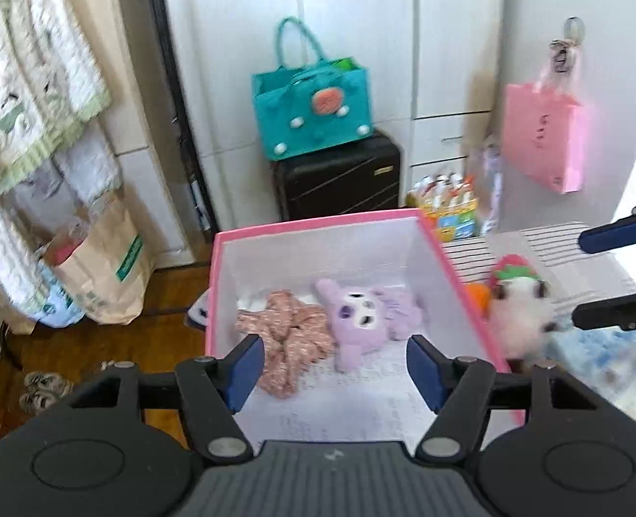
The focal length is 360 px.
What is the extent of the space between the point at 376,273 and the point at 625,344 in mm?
313

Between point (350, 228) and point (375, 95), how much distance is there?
85.9 cm

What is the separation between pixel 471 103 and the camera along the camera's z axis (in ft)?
3.76

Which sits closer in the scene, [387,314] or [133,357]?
[387,314]

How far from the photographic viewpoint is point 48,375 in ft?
3.27

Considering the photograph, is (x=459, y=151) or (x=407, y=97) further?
(x=459, y=151)

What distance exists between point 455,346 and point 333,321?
121 millimetres

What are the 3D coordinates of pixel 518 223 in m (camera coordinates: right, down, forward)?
(0.742, -0.129, 1.204)

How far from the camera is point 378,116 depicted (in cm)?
111.5

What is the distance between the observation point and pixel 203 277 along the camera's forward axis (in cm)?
135.8

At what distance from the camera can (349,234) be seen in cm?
36.8

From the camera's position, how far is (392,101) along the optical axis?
1086 millimetres

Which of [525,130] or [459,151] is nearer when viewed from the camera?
[525,130]

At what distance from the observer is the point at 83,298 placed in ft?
3.05

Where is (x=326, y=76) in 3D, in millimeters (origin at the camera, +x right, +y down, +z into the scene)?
(18, -444, 812)

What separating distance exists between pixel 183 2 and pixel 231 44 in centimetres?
19.0

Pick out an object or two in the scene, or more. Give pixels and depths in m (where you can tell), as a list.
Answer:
- orange scrap (477, 296)
- white fluffy toy (523, 310): 0.315 m
- lilac plush (362, 322): 0.350 m
- dusty-pink scrunchie (284, 342): 0.340 m
- cloth (545, 242): 0.473 m
- black suitcase (340, 176): 0.955 m

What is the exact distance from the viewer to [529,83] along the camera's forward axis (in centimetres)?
93.8
